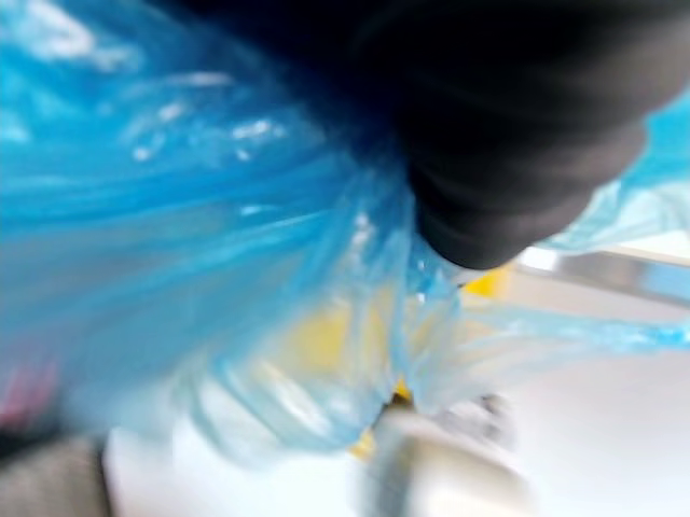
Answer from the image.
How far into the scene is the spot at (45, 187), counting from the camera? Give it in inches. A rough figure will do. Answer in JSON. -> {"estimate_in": 4}
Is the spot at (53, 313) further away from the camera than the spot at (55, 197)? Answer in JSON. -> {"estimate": true}
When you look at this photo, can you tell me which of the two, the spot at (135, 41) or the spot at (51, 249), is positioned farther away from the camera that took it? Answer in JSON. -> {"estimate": "spot at (51, 249)"}
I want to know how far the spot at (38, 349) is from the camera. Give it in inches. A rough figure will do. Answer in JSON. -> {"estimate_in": 5}
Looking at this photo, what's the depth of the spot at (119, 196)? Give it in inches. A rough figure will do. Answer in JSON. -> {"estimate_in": 4}
